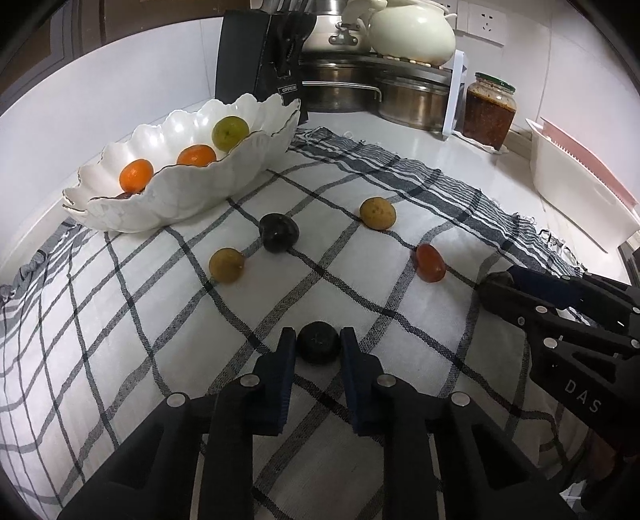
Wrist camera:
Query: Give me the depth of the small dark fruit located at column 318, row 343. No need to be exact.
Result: 0.12 metres
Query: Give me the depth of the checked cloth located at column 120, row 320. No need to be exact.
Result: 0.13 metres
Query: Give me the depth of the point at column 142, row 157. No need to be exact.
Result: 0.26 metres
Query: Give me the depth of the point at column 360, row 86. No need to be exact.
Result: 0.35 metres
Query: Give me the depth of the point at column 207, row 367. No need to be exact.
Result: 0.12 metres
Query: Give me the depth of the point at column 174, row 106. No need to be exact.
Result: 0.31 metres
